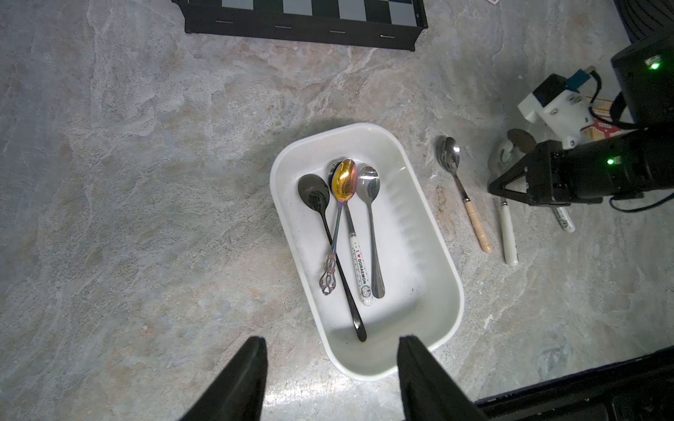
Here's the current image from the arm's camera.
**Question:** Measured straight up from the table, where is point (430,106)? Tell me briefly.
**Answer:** It's 0 mm up.

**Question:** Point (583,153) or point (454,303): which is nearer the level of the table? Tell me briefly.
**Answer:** It's point (454,303).

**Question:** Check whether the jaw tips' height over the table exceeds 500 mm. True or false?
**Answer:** false

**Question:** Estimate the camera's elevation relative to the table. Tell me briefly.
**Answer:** It's 308 mm up.

